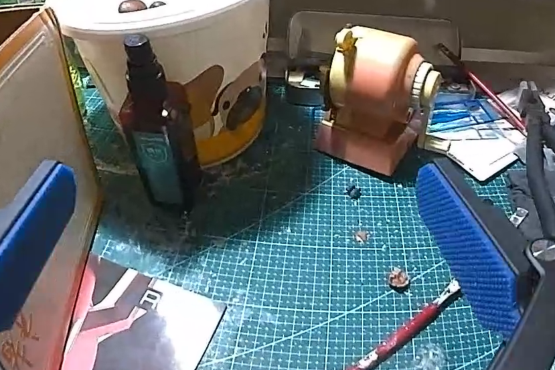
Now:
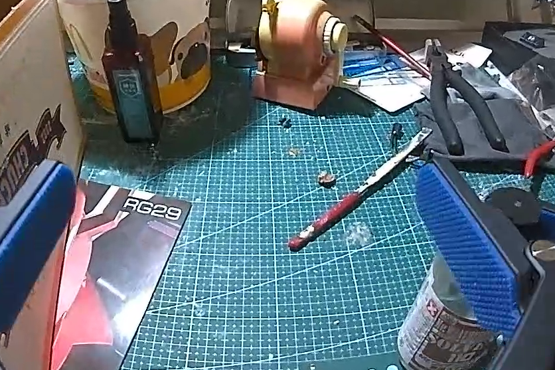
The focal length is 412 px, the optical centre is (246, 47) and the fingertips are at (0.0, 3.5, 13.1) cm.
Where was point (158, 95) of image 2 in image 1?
[195, 151]
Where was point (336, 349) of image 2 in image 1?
out of view
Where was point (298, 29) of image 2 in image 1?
[381, 77]
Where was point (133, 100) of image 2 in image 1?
[159, 166]
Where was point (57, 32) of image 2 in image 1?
[60, 72]
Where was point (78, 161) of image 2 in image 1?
[90, 227]
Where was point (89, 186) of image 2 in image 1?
[102, 266]
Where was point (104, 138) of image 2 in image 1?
[127, 193]
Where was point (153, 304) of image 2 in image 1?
out of view
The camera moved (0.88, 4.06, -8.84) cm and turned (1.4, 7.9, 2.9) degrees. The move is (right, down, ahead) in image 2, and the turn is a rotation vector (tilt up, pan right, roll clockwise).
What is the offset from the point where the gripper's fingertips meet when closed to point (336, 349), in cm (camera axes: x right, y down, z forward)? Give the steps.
Match in image 1: out of view, so can't triangulate
Estimated depth ~ 17.7 cm
Right of the camera ~ 4.9 cm
Down from the camera ~ 16.5 cm
From the fingertips = (right, down, depth) - fingertips = (4.9, 16.5, 17.7) - (0.0, 3.5, 13.1) = (4.9, 13.0, 4.6) cm
Between the fingers? no
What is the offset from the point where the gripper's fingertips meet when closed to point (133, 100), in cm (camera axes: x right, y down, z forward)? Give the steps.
Match in image 1: (159, 166)
Lens distortion: small
With the camera's turn undone = (159, 166) rotated by (-1.4, -7.9, -2.9) degrees = (103, 188)
Disparity in y = 188 - 100 = 88 px
Pixels from centre = 188 - 47 = 141 px
Depth = (focal length * move down - pixels from centre * move ahead) / disparity = (412 * 4.06 - 141 * (-8.84)) / 88 = (1672.72 - (-1246.44)) / 88 = 2919.16 / 88 = 33.2 cm
Right of the camera ~ -9.5 cm
Down from the camera ~ 4.4 cm
From the fingertips = (right, down, depth) - fingertips = (-9.5, 4.4, 33.2) - (0.0, 3.5, 13.1) = (-9.5, 0.9, 20.1) cm
Between the fingers? no
